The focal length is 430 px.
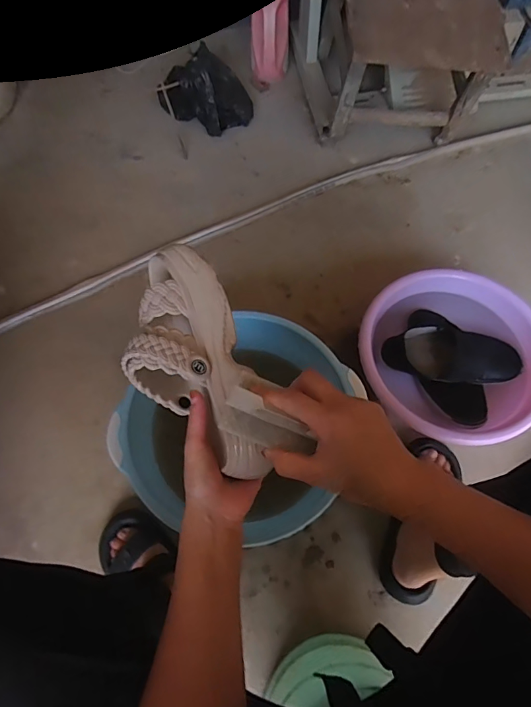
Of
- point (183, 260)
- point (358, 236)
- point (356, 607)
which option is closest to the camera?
point (183, 260)

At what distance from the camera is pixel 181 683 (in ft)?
1.075

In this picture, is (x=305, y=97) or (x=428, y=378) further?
(x=305, y=97)

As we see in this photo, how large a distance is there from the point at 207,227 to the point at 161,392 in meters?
0.694

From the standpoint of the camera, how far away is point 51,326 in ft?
3.030

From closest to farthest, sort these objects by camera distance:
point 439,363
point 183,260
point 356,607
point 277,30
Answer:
1. point 183,260
2. point 356,607
3. point 439,363
4. point 277,30

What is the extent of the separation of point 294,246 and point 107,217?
1.576 ft

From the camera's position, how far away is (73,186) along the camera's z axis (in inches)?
43.93

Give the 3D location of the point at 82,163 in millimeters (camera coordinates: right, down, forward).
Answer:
(-488, -506, 1152)

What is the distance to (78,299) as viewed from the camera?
953 millimetres

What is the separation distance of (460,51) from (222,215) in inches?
24.15

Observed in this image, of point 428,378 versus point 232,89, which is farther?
point 232,89

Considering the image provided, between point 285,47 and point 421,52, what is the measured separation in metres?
0.484

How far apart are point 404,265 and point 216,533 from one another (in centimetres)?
80.3

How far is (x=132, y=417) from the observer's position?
27.10 inches

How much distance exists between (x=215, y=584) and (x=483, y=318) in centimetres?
72.1

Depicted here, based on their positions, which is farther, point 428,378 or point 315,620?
point 428,378

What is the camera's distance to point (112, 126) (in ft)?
3.947

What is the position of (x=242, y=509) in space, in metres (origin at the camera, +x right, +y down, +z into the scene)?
(-0.023, 0.156, 0.432)

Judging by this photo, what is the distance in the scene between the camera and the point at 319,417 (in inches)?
13.80

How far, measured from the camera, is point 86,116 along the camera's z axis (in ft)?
4.007

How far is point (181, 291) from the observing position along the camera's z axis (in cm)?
45.7

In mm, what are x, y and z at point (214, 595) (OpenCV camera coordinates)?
(-44, 209, 372)
